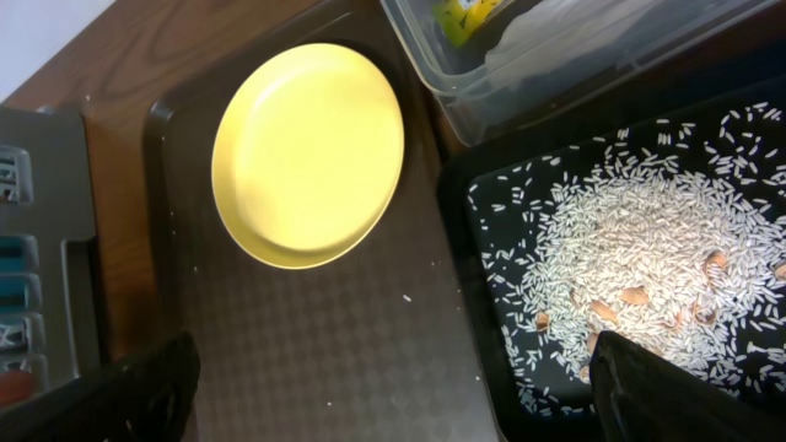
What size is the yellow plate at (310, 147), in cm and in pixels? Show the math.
True span ≈ 18.3 cm
Edges: (308, 46), (308, 267)
Apparent span = 267 - 46 = 221 px
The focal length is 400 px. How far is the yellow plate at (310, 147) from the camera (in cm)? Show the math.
Depth = focal length × true span / apparent span = 400 × 18.3 / 221 = 33.1 cm
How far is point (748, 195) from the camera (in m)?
0.220
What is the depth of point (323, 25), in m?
0.345
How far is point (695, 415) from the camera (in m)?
0.064
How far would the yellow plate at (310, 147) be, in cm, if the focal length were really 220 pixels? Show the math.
Depth = focal length × true span / apparent span = 220 × 18.3 / 221 = 18.2 cm
